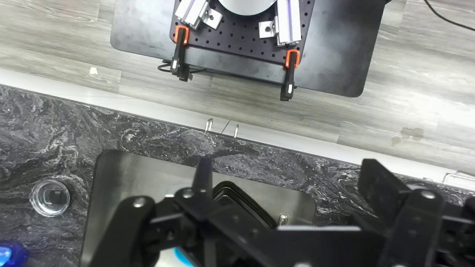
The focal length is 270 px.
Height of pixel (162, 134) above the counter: 0.0 cm
